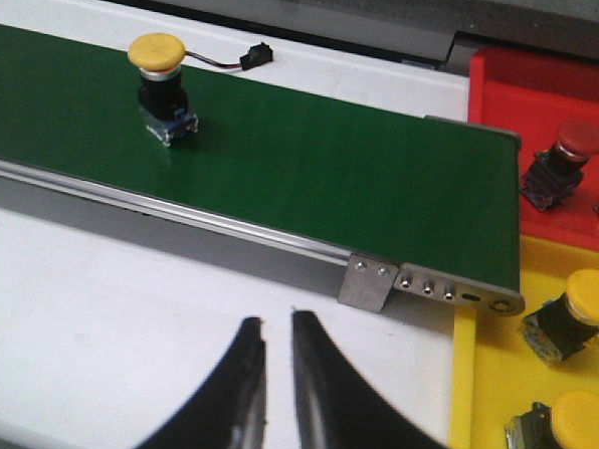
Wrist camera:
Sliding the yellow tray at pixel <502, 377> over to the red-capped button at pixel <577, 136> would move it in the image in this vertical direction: up.
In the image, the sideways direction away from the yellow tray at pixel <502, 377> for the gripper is left.
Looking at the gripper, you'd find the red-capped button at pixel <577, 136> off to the right in this shot.
